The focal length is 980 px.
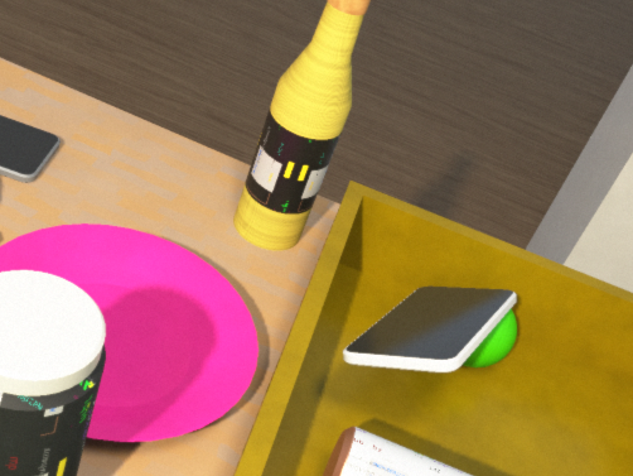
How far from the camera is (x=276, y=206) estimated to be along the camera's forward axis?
79.3cm

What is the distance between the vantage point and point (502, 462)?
712 mm

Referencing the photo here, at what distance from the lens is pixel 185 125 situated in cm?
233.0

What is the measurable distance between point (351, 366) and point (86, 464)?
0.223 m

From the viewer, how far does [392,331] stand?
665 millimetres

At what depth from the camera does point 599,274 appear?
1.797 metres

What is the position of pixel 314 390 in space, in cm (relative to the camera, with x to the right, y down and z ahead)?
(-0.1, 11.0, 70.7)

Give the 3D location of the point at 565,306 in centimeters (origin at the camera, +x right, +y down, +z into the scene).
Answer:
(20.0, 5.5, 80.5)

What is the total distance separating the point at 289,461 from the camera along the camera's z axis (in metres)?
0.650

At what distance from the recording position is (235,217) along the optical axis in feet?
2.726

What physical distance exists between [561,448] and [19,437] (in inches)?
16.99

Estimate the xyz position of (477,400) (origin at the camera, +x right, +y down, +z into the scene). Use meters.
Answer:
(0.122, 0.124, 0.753)

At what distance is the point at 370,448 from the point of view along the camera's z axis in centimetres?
59.1

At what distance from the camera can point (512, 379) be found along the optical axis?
0.786 m
